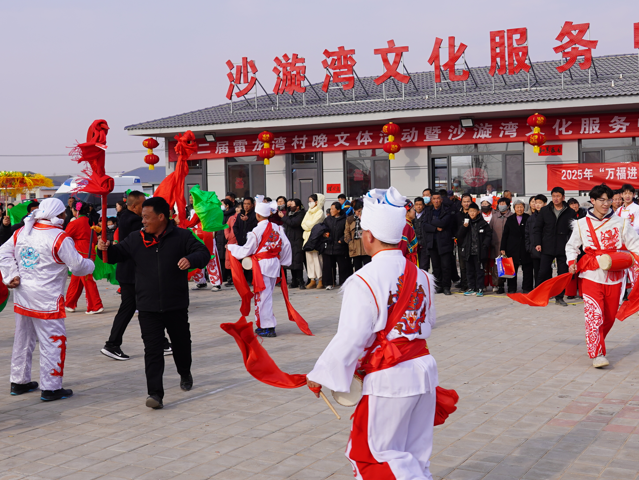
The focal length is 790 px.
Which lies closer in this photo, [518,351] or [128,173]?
[518,351]

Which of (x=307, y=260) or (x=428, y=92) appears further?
(x=428, y=92)

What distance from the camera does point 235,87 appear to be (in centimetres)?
2371

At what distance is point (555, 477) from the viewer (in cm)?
451

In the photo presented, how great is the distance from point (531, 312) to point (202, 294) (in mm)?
6726

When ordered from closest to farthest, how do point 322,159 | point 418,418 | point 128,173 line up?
point 418,418
point 322,159
point 128,173

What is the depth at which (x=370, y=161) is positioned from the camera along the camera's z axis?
67.1 feet

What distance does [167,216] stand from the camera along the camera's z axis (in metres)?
6.77

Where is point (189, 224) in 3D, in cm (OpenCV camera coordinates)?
(-227, -28, 1409)

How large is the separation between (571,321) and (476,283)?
11.1 ft

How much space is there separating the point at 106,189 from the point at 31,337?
1.72m

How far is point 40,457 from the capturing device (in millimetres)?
5343

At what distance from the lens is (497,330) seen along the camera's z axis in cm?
991

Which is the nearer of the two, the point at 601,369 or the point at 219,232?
the point at 601,369

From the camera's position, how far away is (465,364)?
7.80 metres

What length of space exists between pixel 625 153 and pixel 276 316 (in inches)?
374

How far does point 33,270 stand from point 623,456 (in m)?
4.99

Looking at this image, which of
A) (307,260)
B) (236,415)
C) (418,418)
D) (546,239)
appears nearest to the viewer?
(418,418)

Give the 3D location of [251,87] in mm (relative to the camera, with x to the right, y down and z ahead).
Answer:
(-1993, -4494, 23513)

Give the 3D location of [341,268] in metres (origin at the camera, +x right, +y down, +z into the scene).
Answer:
(0.46, 0.58, 16.17)

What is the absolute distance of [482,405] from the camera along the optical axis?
20.2ft

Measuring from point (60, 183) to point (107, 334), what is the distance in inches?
2158

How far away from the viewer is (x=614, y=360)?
7775 millimetres
